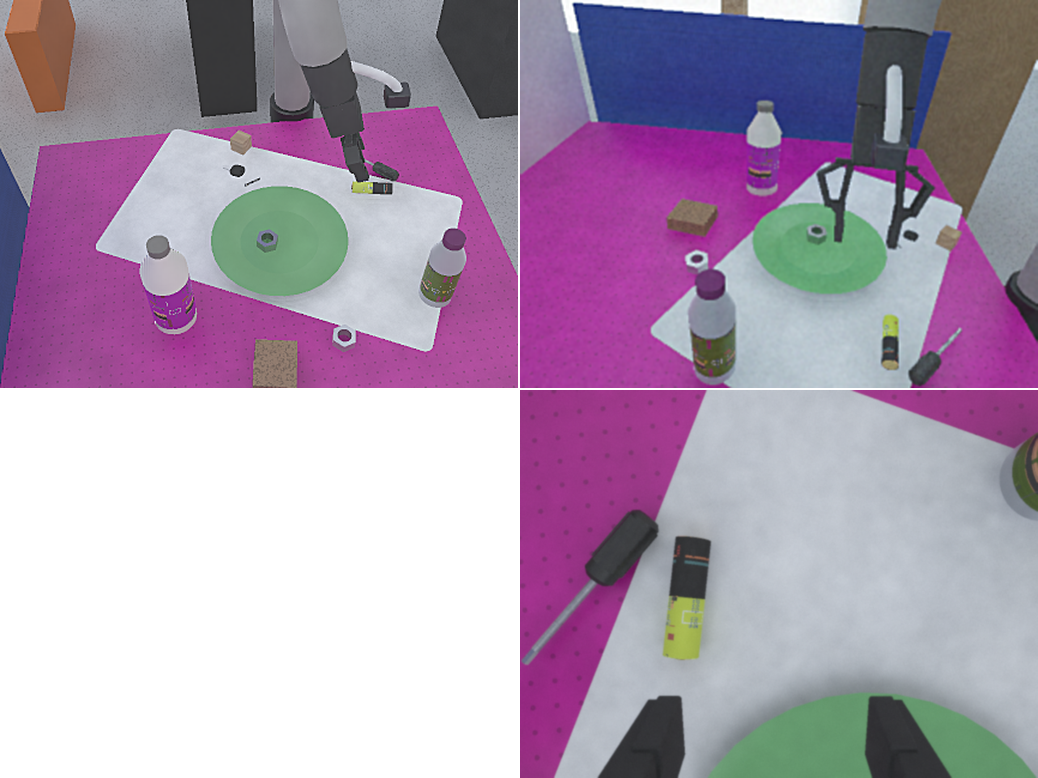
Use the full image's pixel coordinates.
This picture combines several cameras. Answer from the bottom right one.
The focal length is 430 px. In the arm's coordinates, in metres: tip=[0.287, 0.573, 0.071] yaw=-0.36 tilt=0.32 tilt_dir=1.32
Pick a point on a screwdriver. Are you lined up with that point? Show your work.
Screwdriver: at (607, 564)
Where the gripper would land: (783, 661)
Offset right in the image ≈ -0.101 m
Offset up in the image ≈ 0.058 m
Image right, in the arm's axes = (cos(yaw), sin(yaw)) = (cos(-0.36), sin(-0.36)) = (0.936, -0.352)
Image up, in the arm's axes = (-sin(yaw), cos(yaw)) = (0.352, 0.936)
Move = offset right × image right + offset up × image up = -0.101 × (0.936, -0.352) + 0.058 × (0.352, 0.936) = (-0.074, 0.090) m
Target = tip + move = (0.287, 0.573) + (-0.074, 0.090) = (0.213, 0.663) m
Distance to move = √((-0.074)² + 0.090²) = 0.117 m
Lined up (within 0.02 m)? 0.117 ≥ 0.02, so no
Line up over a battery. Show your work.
Battery: at (687, 597)
Where the gripper would land: (783, 661)
Offset right in the image ≈ -0.054 m
Offset up in the image ≈ 0.038 m
Image right, in the arm's axes = (cos(yaw), sin(yaw)) = (cos(-0.36), sin(-0.36)) = (0.936, -0.352)
Image up, in the arm's axes = (-sin(yaw), cos(yaw)) = (0.352, 0.936)
Move = offset right × image right + offset up × image up = -0.054 × (0.936, -0.352) + 0.038 × (0.352, 0.936) = (-0.037, 0.055) m
Target = tip + move = (0.287, 0.573) + (-0.037, 0.055) = (0.250, 0.628) m
Distance to move = √((-0.037)² + 0.055²) = 0.066 m
Lined up already (within 0.02 m)? 0.066 ≥ 0.02, so no
